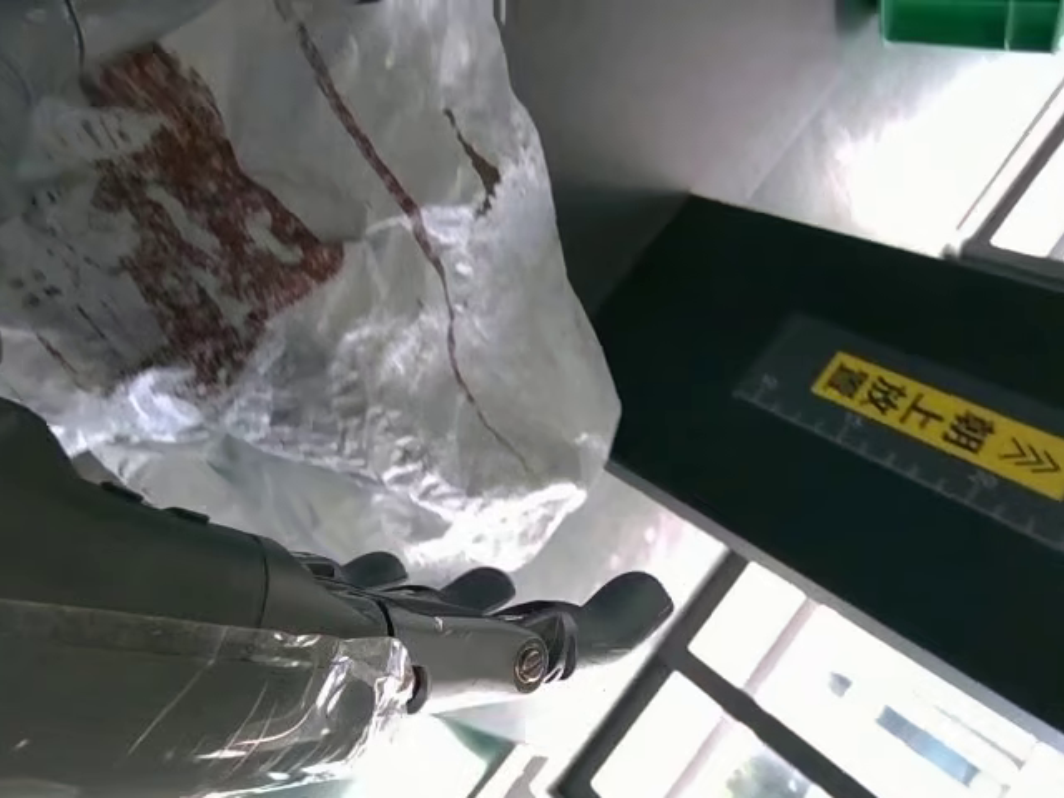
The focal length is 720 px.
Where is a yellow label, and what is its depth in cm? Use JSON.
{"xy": [1041, 461], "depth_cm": 23.6}
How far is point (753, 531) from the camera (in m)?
0.276
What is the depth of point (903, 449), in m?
0.260
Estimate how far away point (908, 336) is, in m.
0.275
